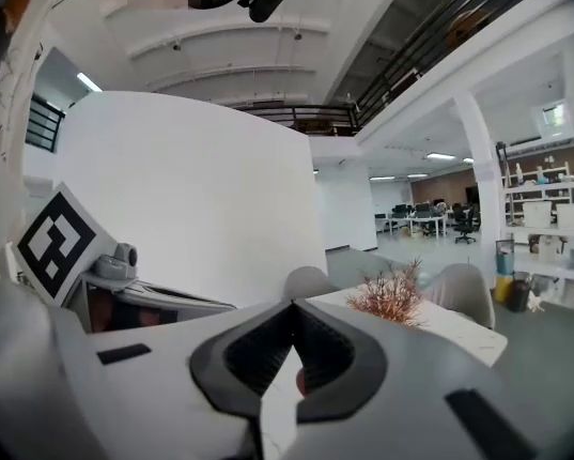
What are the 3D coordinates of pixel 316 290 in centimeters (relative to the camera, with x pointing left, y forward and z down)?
(-19.4, 101.4, 39.5)

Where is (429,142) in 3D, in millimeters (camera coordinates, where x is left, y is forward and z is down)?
(-3329, 2741, -2011)

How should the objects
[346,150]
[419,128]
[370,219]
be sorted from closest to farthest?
1. [419,128]
2. [346,150]
3. [370,219]

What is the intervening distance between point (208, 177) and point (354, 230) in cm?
429.6

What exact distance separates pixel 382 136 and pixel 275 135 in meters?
2.216

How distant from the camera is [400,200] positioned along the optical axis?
4.945 meters

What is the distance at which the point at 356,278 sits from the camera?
2.604m

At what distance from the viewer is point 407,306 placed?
1.057 ft

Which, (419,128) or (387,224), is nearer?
(419,128)

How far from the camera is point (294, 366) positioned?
0.395 meters

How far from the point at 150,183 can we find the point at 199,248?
0.861 metres

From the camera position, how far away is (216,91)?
14.787 feet

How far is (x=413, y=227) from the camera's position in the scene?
4.744 m

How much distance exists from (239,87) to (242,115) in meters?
5.159

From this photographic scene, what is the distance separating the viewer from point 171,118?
1314mm

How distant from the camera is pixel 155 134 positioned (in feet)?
4.249

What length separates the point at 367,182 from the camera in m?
4.612

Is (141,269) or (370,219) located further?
(370,219)

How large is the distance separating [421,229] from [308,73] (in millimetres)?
6657

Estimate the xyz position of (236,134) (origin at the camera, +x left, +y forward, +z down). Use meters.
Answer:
(0.512, 1.449, -0.964)

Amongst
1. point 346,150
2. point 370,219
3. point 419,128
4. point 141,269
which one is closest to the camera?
point 141,269

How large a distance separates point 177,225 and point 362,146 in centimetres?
365.4
